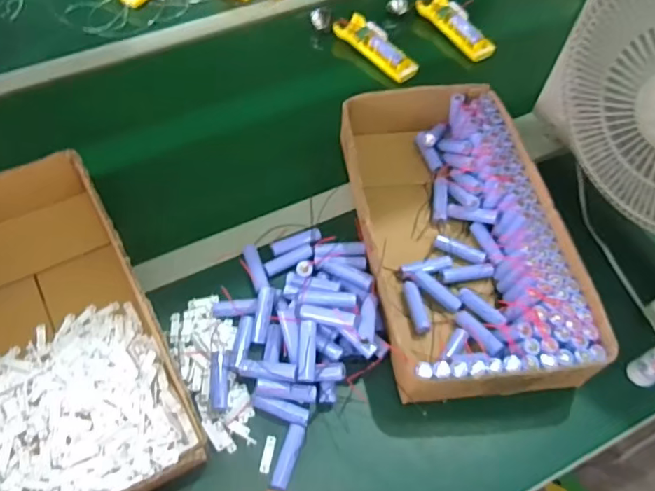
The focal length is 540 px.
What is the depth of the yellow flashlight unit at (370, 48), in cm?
90.7
